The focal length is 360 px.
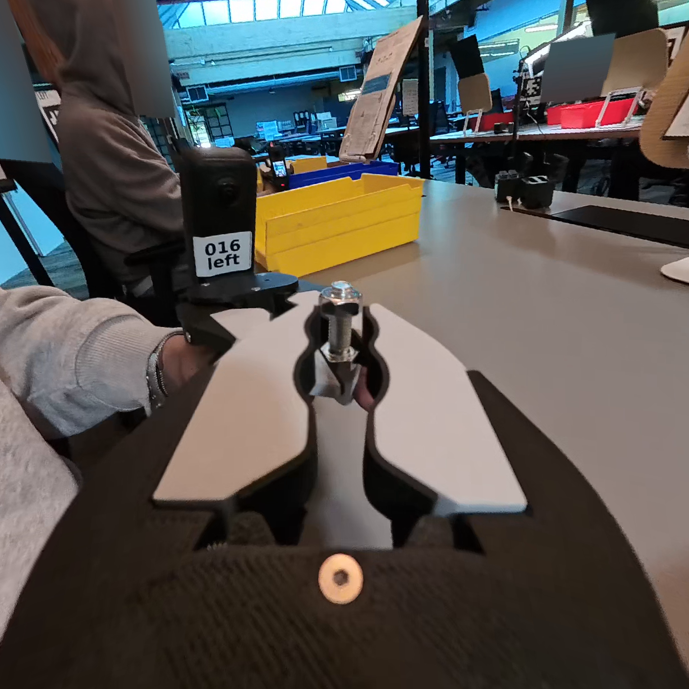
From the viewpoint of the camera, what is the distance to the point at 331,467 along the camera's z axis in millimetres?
259

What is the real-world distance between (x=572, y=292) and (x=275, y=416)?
0.443 metres

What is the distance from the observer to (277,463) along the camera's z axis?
72mm

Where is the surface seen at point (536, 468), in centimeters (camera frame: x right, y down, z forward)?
(3.7, 2.4, 7.2)

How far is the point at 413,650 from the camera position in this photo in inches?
1.81

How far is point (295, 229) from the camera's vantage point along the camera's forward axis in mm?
528

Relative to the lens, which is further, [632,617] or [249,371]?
[249,371]

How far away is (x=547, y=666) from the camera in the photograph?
0.045m

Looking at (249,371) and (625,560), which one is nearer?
(625,560)

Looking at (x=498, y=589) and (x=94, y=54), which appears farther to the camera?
(x=94, y=54)

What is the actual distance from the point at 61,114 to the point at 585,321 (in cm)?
113.1

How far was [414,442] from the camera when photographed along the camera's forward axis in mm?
77

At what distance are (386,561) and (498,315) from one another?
0.385 meters

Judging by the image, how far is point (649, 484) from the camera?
8.50 inches

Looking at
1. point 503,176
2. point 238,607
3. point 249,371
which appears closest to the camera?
point 238,607

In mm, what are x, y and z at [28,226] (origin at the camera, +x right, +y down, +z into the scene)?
(-3449, -1294, 3885)

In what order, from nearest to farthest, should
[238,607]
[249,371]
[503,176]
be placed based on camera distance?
[238,607], [249,371], [503,176]

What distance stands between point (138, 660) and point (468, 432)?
2.55 inches

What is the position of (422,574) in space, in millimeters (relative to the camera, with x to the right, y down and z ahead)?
(11, 32, 53)

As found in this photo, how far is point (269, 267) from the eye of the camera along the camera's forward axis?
538mm

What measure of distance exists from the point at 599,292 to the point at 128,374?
0.482m

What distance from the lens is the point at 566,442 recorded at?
249 mm

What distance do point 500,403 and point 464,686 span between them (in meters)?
0.055
